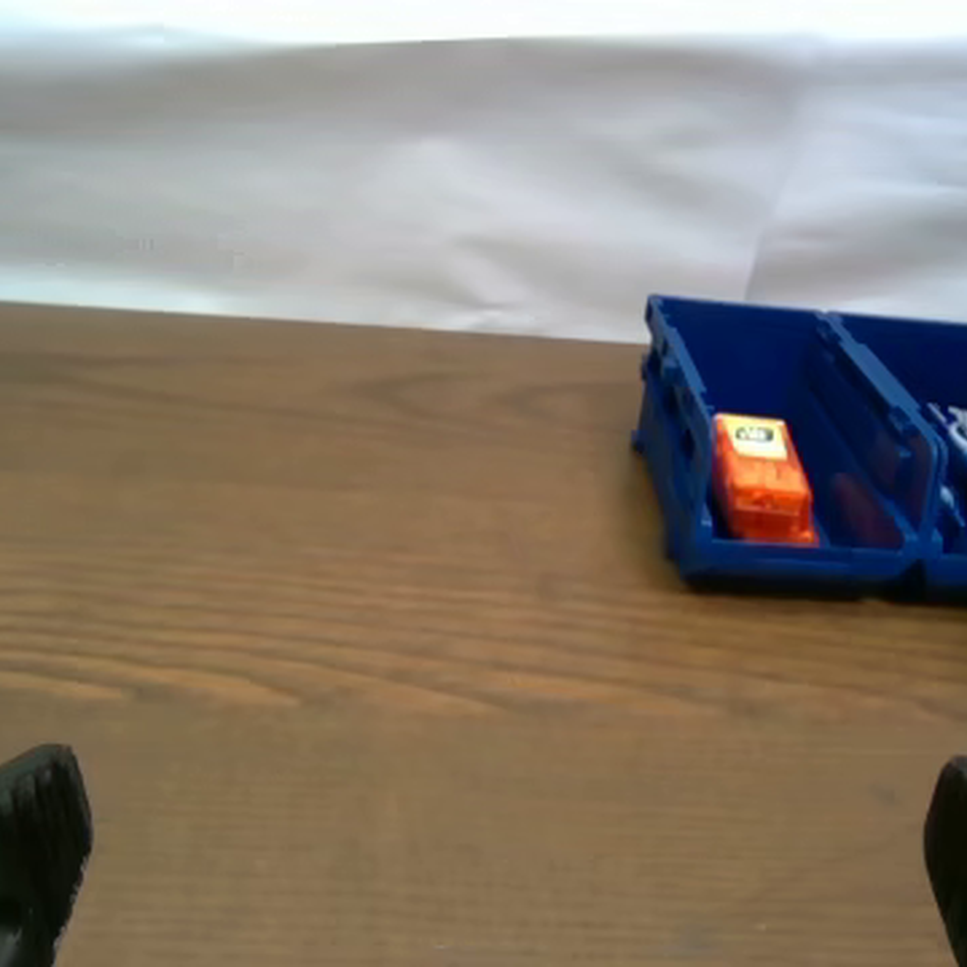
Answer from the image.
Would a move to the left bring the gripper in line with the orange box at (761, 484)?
no
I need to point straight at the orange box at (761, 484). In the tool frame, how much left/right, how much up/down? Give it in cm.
right: 10.4 cm; down: 10.1 cm
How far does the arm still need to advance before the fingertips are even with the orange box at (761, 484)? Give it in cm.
28.8 cm
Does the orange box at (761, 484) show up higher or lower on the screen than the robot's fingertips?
higher
